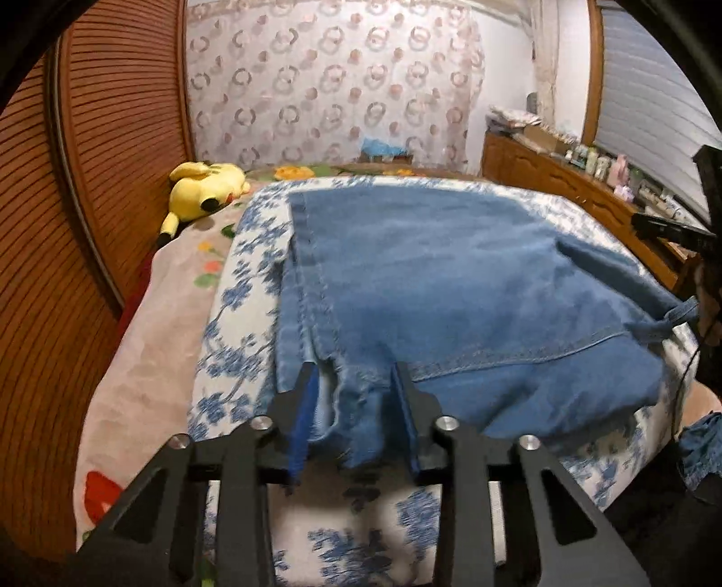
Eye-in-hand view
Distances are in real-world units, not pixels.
The point at column 550, row 402 is how far from the point at column 559, row 126? No need to be exact. Write numbers in words. -> Two hundred thirty-one centimetres.
The point at column 551, row 319 is how far from the point at column 506, row 361? No need to be exact. Write numbers in words. -> Six centimetres.
The point at column 265, row 368 is how far from the point at column 210, row 225? No need to be exact. Write numbers in words. -> Seventy-two centimetres.
Which sits closer to the camera, the point at column 559, row 126 or the point at column 210, row 225, in this frame? -> The point at column 210, row 225.
Compute the depth difference, the point at column 265, row 368 minus the point at column 506, row 361. No need to be exact. Write numbers in words. -> Four centimetres.
What's the camera's distance to the point at column 551, row 319? No need to be exact. Write numbers in words. -> Fifteen centimetres.
